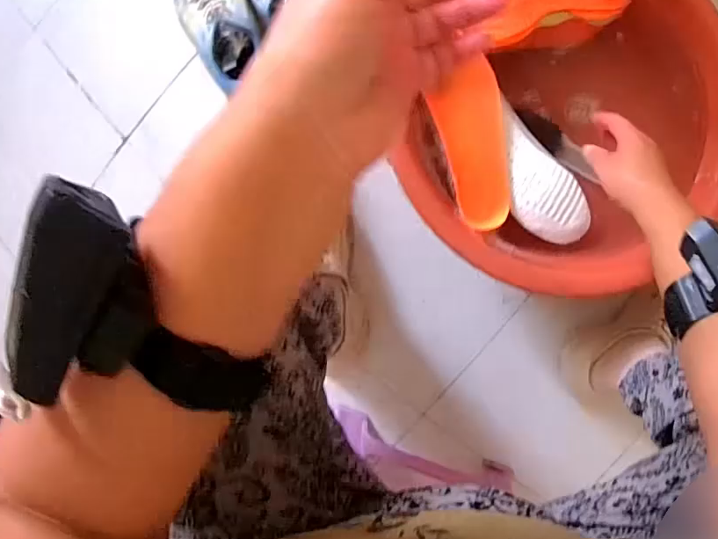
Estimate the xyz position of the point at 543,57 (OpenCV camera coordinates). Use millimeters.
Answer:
(232, -269, 623)

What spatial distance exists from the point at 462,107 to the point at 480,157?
6.1 centimetres

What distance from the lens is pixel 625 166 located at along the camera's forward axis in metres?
0.411

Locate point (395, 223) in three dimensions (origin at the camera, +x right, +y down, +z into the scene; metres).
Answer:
(0.051, -0.063, 0.742)

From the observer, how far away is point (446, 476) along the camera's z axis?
71.7cm

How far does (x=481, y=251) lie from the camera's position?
1.896ft

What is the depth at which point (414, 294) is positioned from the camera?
0.755 meters

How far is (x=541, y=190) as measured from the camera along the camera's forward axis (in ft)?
1.972

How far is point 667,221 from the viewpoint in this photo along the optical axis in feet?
1.199

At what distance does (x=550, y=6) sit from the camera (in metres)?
0.572

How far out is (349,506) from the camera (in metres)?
0.370

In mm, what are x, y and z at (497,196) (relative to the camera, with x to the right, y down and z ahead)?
(161, -84, 611)

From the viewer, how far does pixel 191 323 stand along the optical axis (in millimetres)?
179
